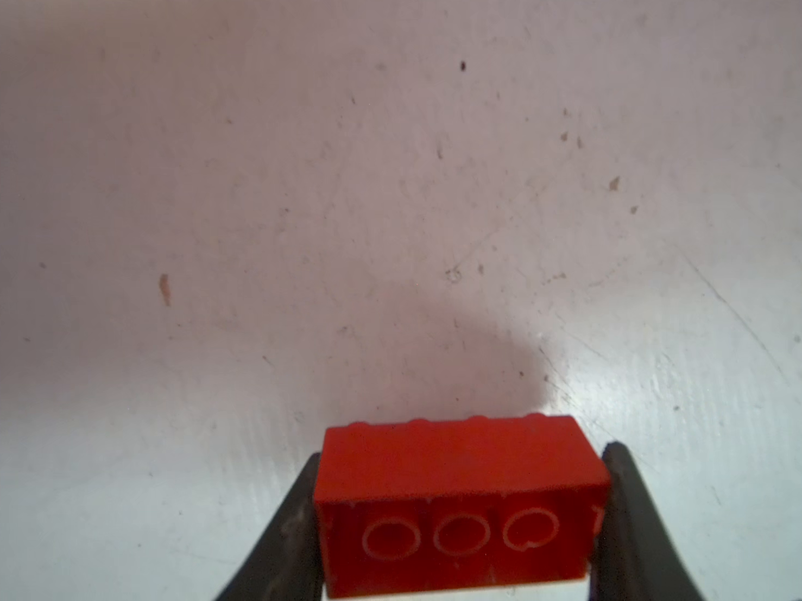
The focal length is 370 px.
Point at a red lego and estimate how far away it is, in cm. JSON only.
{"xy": [471, 502], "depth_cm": 7.7}
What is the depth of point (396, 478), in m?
0.077
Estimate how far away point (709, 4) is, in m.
0.104
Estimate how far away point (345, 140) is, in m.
0.113
